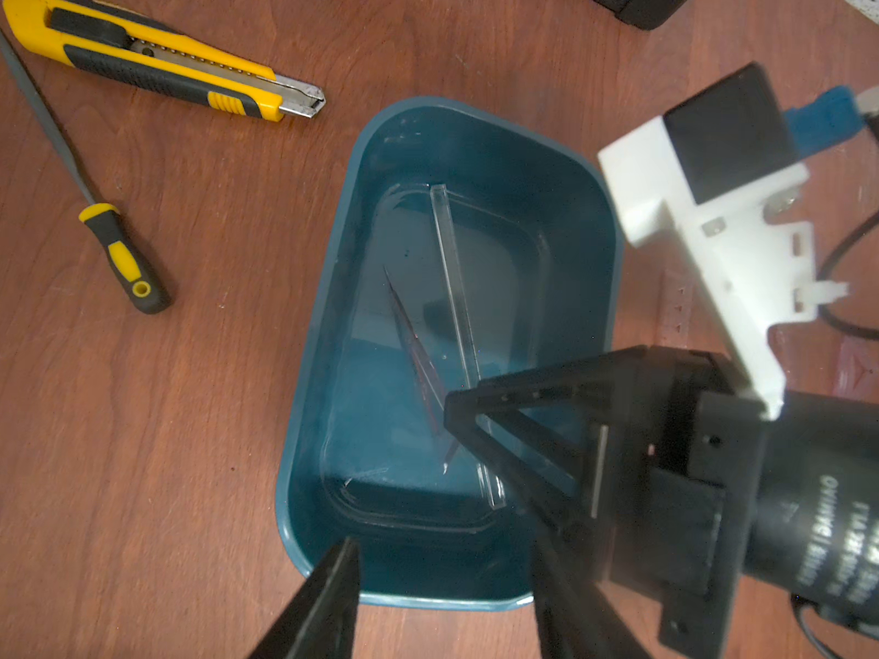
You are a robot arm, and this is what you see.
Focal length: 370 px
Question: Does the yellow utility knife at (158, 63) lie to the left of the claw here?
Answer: Yes

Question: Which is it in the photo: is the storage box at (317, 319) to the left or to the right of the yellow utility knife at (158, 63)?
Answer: Right

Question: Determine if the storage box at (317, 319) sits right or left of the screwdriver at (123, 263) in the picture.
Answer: Right

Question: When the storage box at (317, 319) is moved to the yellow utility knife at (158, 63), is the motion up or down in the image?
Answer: Up

